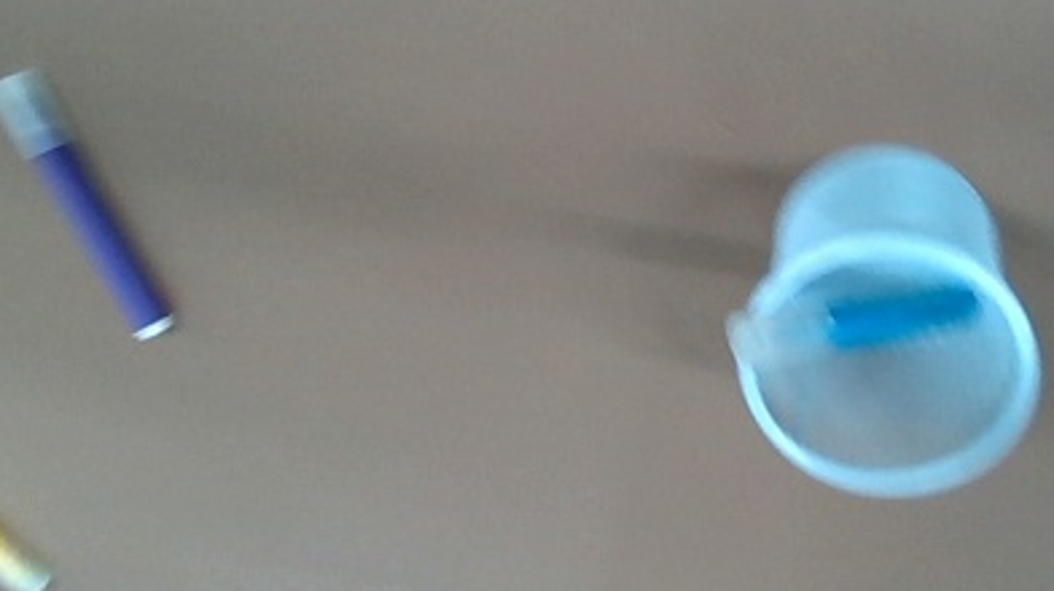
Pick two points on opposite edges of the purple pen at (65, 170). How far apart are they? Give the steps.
Real size: about 13.2 cm
Endpoints: (8, 76), (162, 332)
Size in the image = sqrt((162 - 8)^2 + (332 - 76)^2) = 299 px
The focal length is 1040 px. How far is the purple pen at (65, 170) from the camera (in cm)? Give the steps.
Depth = focal length * real size / size in the image = 1040 * 13.2 / 299 = 45.9 cm
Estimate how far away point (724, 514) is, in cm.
48.0
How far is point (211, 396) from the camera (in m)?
0.523
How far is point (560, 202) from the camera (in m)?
0.430
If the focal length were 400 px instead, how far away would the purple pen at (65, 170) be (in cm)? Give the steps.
Depth = focal length * real size / size in the image = 400 * 13.2 / 299 = 17.7 cm
